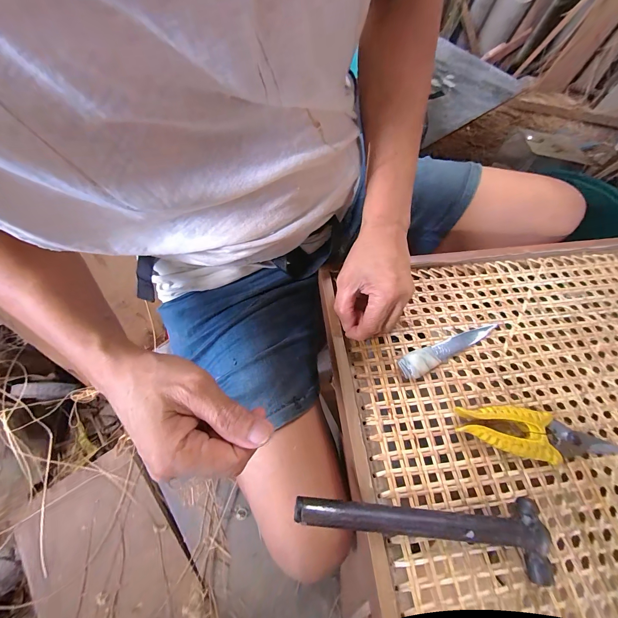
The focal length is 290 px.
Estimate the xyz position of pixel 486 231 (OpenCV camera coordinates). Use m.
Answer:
(0.283, -0.123, 0.456)

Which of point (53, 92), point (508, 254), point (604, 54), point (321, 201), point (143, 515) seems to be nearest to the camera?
point (53, 92)

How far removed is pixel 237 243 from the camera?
0.266 meters

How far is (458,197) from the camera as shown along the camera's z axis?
41.4 cm

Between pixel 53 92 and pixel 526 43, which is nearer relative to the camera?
pixel 53 92

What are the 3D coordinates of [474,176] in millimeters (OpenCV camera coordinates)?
(238, -191, 412)

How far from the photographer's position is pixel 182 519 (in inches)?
24.76

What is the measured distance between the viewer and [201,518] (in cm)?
63.2

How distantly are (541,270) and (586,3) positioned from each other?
7.338ft

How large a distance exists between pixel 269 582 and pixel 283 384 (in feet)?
1.733

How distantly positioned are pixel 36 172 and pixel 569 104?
256.3 cm

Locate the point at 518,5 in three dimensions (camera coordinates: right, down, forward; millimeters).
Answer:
(1186, -1723, 1621)

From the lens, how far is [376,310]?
0.290 metres

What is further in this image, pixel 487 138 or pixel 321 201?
pixel 487 138

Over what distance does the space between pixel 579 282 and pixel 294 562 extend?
494mm

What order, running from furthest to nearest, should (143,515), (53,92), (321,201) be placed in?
(143,515) → (321,201) → (53,92)

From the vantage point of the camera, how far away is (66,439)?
0.819 meters

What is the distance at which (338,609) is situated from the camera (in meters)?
0.564

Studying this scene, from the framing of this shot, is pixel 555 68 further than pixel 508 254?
Yes

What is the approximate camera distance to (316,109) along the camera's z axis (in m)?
0.239

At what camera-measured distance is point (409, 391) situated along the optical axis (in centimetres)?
31.6

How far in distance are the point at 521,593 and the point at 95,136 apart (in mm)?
472

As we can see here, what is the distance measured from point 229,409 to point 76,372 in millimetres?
760
